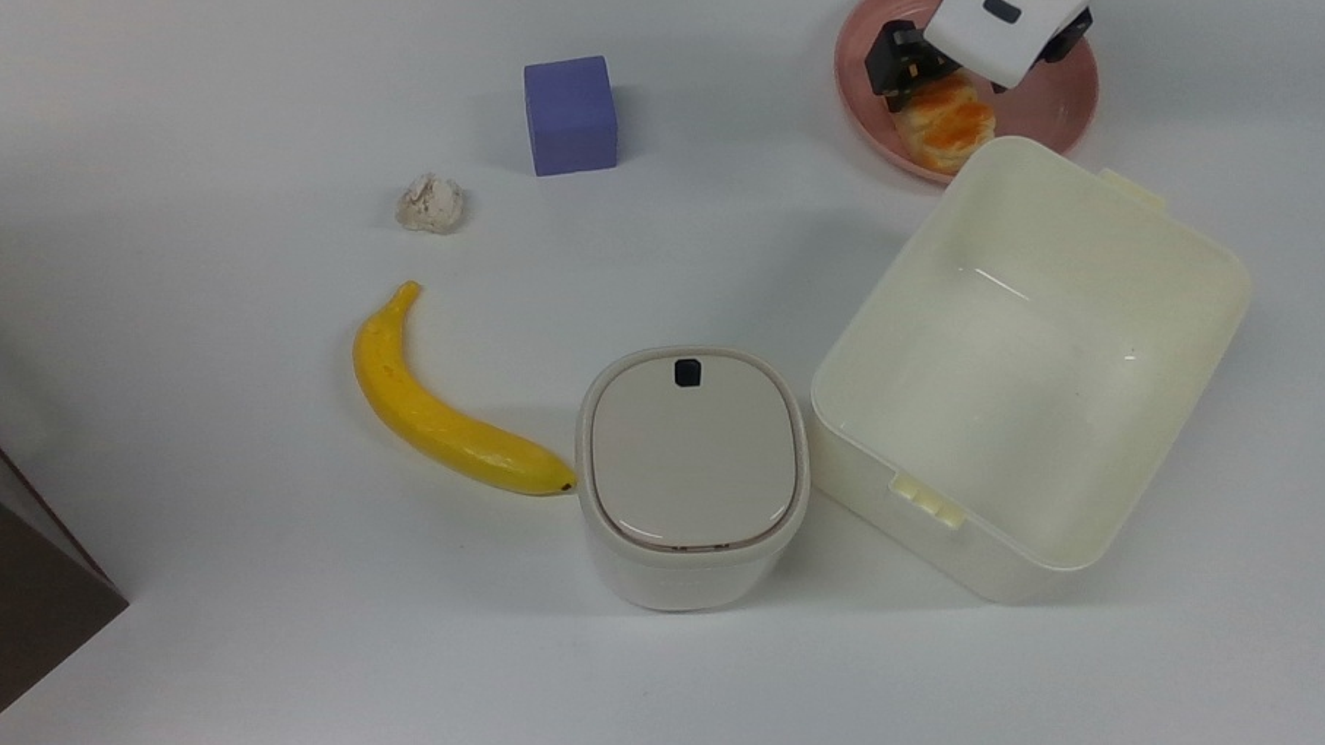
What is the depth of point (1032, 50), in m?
0.755
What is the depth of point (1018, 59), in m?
0.755
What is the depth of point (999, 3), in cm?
75.5
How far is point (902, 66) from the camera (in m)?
0.877
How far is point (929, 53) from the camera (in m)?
0.904
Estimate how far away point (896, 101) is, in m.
0.945
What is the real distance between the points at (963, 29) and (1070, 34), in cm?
16.7
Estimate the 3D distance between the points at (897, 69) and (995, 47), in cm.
12.8
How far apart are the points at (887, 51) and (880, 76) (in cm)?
2.3
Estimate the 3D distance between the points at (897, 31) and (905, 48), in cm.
1.4
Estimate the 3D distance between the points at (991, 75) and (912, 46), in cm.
11.4
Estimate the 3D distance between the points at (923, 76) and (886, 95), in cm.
4.6
